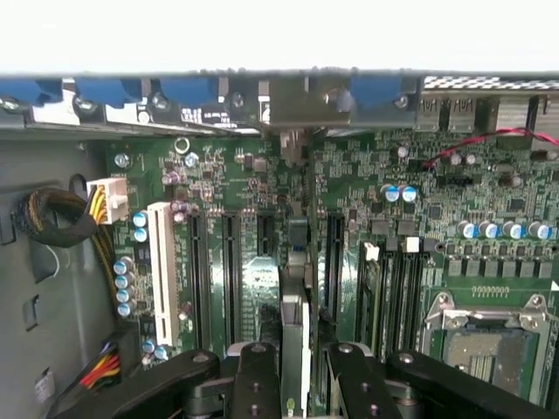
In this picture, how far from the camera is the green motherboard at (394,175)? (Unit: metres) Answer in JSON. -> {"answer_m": 0.20}
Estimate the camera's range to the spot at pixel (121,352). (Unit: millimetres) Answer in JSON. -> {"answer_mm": 203}
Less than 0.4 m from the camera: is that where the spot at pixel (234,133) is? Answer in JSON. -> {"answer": true}
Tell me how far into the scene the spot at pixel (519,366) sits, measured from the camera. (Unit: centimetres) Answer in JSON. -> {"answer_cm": 21}
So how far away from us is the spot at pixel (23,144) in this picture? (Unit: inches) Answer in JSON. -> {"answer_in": 6}
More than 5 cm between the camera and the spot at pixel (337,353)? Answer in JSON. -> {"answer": true}
